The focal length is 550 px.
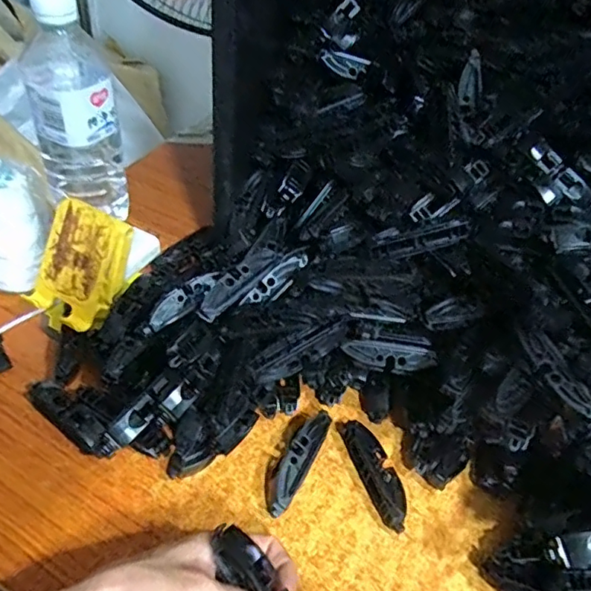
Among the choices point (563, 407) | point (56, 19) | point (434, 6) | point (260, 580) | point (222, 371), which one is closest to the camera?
point (260, 580)

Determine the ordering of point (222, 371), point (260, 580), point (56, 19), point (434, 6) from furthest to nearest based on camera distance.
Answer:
point (434, 6) > point (56, 19) > point (222, 371) > point (260, 580)

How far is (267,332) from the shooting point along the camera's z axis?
0.39 metres

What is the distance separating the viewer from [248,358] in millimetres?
382

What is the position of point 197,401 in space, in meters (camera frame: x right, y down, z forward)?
(-0.066, 0.072, 0.370)

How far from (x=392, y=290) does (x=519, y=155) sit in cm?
15.3

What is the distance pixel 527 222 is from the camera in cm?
40.3

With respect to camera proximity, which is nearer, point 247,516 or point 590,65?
point 247,516

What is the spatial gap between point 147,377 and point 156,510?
0.09 meters

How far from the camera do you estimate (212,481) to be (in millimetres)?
371

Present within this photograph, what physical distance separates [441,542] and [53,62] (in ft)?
1.56

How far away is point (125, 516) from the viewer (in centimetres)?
34.9

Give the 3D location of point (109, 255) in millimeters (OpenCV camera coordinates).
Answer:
(-141, -30, 414)

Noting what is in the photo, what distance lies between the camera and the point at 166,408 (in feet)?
1.18

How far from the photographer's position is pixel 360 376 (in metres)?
0.43

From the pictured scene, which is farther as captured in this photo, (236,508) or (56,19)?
(56,19)

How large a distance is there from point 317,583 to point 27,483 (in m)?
0.20

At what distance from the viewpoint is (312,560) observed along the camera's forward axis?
0.34 m

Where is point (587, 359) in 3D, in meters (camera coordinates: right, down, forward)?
(0.180, 0.039, 0.336)

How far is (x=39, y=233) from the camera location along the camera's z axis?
1.477 feet

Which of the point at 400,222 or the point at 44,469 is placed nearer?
the point at 44,469

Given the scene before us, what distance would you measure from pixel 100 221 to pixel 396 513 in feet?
0.96

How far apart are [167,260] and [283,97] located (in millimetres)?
179
